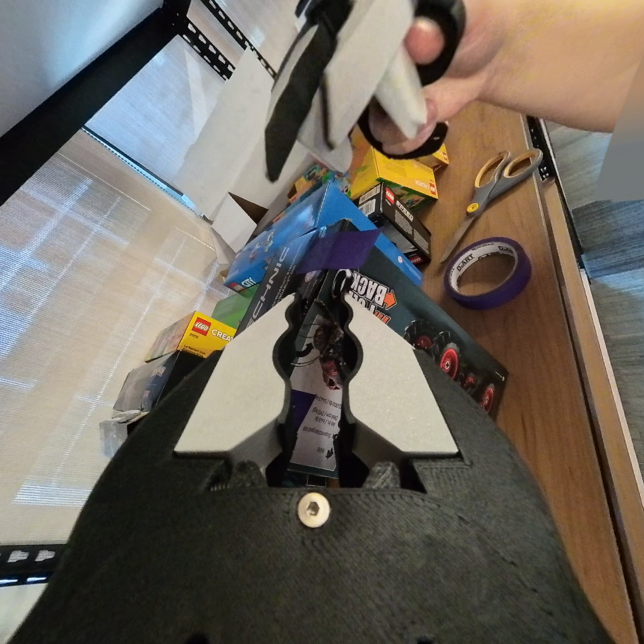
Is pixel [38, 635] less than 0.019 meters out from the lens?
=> No.
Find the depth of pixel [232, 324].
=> 0.446 meters.
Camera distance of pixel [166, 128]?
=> 0.695 meters.
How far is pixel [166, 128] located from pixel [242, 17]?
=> 0.554 meters.
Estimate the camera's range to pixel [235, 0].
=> 0.879 meters.
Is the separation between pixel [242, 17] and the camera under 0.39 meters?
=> No.
